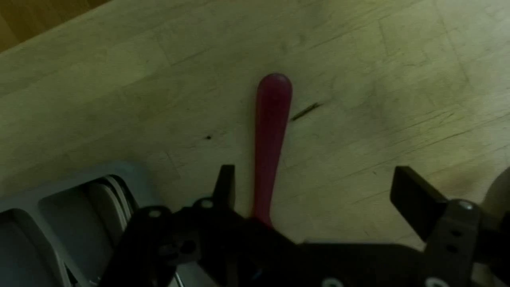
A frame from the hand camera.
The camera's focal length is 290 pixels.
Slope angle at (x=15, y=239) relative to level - 81 degrees
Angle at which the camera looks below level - 71 degrees
